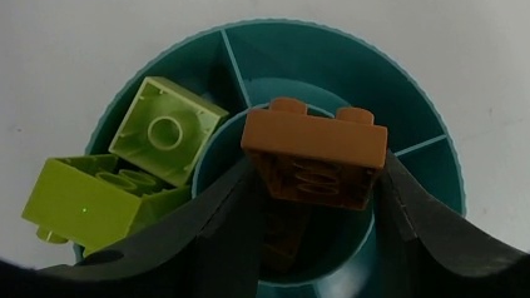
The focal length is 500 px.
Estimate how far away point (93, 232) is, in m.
0.14
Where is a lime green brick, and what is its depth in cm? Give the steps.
Position in the image: (167, 128)
Opposite edges: (147, 170), (188, 91)
Apparent span = √((188 − 147)² + (170 − 91)²) = 89 px
Actual span ≈ 3.3 cm
Distance = focal length × actual span ÷ apparent span = 500 × 3.3 ÷ 89 = 18.5 cm
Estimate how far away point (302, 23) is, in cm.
21.2
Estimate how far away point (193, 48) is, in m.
0.20
